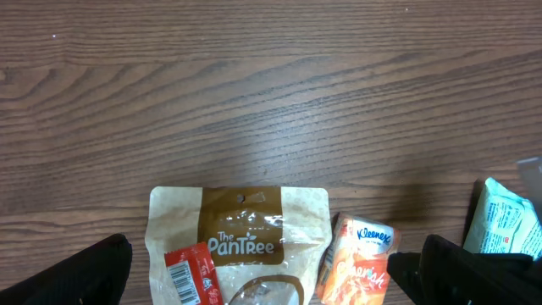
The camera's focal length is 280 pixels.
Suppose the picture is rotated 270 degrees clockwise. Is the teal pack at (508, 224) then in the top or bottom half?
Top.
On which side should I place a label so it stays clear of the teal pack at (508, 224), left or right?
Left.
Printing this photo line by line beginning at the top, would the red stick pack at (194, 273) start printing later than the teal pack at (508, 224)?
Yes.
